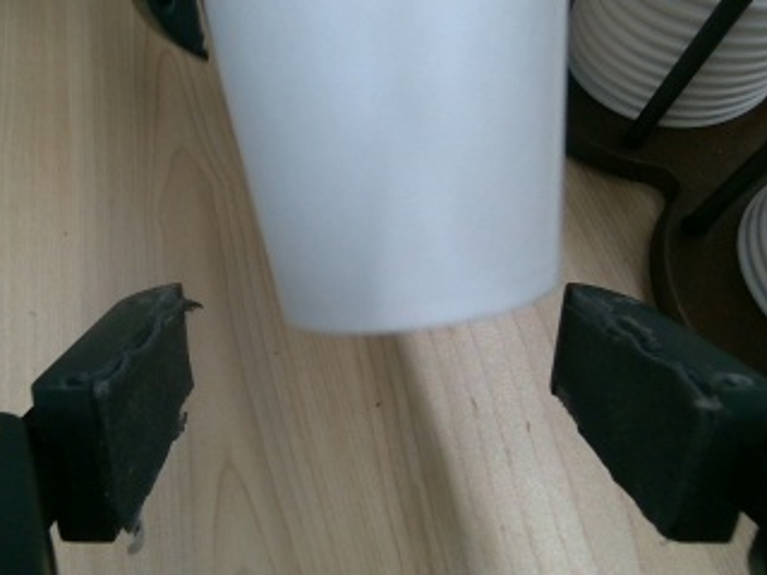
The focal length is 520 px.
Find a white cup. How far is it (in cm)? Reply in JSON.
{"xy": [396, 97], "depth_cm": 7.4}
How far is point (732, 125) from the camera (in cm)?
18.4
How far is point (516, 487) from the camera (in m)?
0.15
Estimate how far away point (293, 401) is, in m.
0.17
